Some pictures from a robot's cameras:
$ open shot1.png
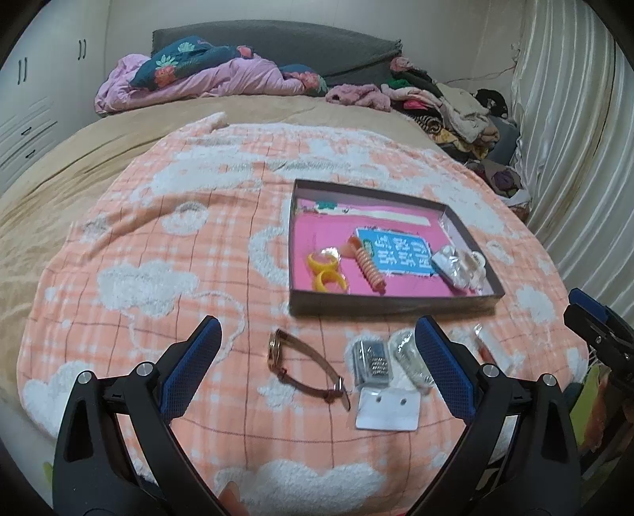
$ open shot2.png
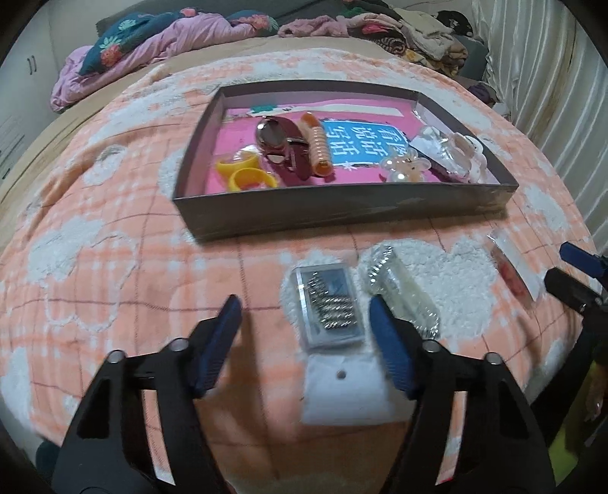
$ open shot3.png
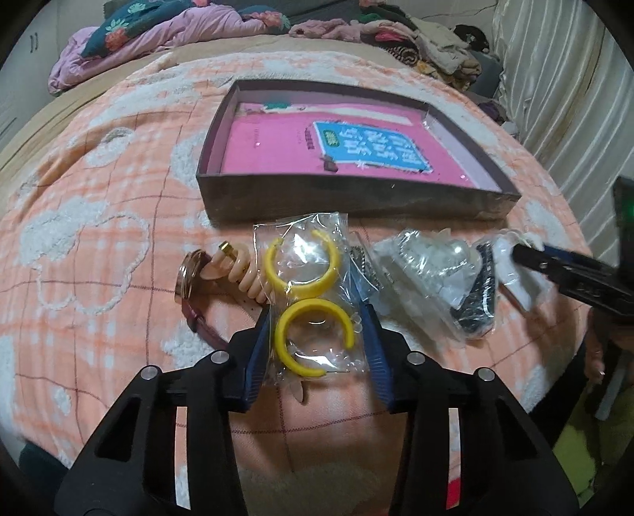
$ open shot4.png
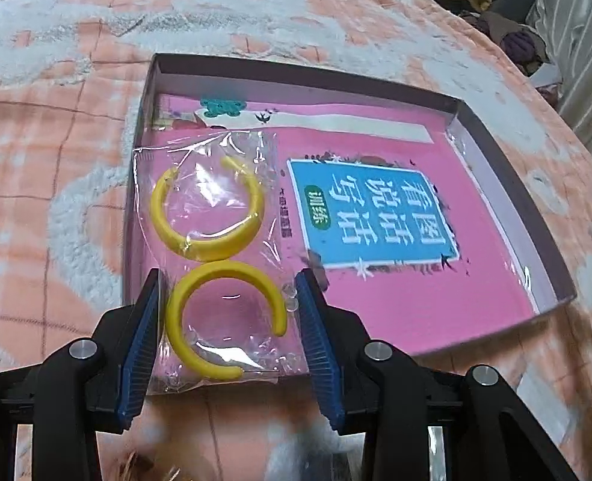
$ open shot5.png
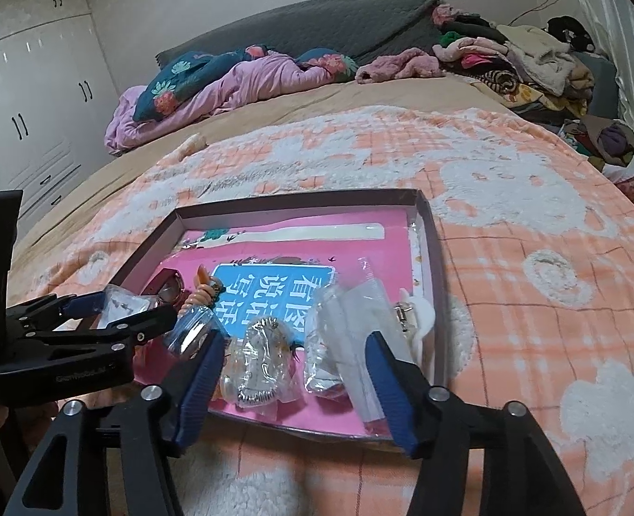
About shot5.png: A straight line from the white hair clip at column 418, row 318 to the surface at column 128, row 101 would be 1.95 metres long.
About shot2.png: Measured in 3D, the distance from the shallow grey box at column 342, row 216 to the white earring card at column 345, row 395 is 0.11 metres.
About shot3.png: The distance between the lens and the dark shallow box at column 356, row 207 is 0.17 metres.
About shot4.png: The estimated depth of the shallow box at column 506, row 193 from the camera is 0.30 metres.
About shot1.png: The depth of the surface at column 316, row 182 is 0.40 metres.
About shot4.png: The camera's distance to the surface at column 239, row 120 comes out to 0.27 metres.
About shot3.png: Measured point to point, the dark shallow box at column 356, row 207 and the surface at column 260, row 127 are 0.16 metres apart.
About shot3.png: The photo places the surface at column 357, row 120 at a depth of 0.28 metres.
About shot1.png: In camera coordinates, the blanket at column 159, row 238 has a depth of 0.29 metres.
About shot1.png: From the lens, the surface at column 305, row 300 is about 0.24 metres away.
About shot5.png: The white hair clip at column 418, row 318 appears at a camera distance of 0.16 metres.
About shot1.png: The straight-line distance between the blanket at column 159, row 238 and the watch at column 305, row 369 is 0.26 metres.
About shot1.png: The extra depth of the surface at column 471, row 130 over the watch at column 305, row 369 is 1.14 metres.
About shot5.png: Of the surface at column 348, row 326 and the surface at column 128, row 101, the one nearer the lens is the surface at column 348, row 326.
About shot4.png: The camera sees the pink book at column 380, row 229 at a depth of 0.25 metres.
